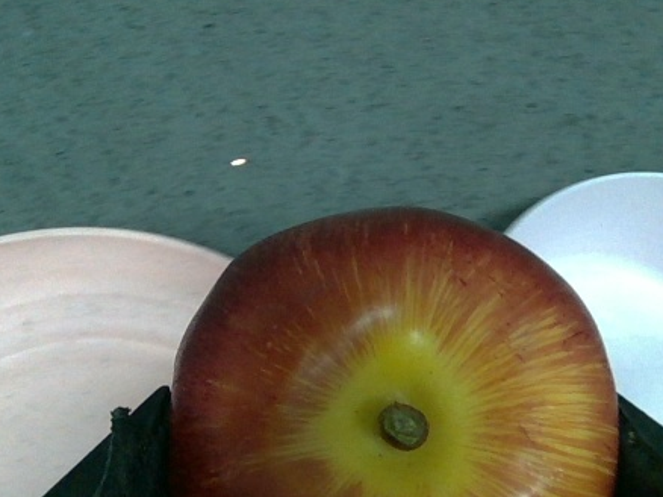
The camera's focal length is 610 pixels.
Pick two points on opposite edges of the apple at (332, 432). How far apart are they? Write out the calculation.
Actual size ≈ 6.4 cm
Opposite edges: (171, 432), (616, 432)
Size in pixels = 616 - 171 = 445 px
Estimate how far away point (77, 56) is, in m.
0.253
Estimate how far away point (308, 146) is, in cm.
24.4
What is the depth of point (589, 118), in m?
0.254
